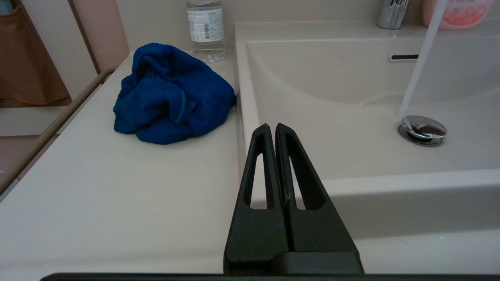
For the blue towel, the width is 13.8 cm.
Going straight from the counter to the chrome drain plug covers 48.2 cm.
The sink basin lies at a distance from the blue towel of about 27.7 cm.
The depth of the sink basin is 39.2 cm.
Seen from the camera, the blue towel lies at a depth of 25.9 cm.
